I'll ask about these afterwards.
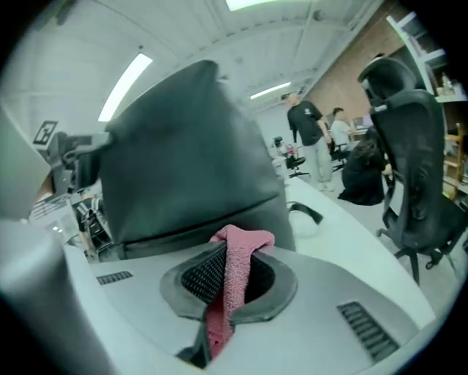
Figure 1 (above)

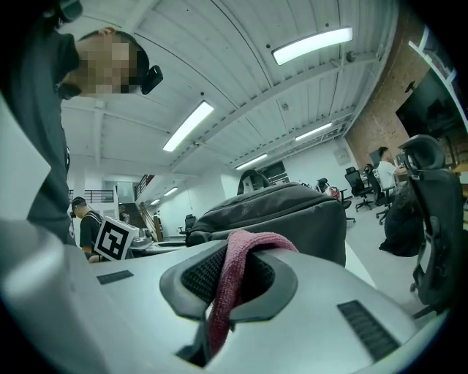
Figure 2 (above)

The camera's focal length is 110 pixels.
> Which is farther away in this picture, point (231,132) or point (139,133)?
point (231,132)
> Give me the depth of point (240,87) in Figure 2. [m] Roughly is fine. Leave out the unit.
1.5
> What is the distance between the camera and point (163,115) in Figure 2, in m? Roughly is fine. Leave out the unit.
1.6
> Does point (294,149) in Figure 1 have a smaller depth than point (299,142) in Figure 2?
Yes
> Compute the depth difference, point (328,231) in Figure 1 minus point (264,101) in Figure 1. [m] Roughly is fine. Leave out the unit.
-3.5
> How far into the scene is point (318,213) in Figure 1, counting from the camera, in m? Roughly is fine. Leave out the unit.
0.3
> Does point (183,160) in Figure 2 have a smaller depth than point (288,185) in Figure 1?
No
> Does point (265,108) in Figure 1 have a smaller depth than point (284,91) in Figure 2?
No
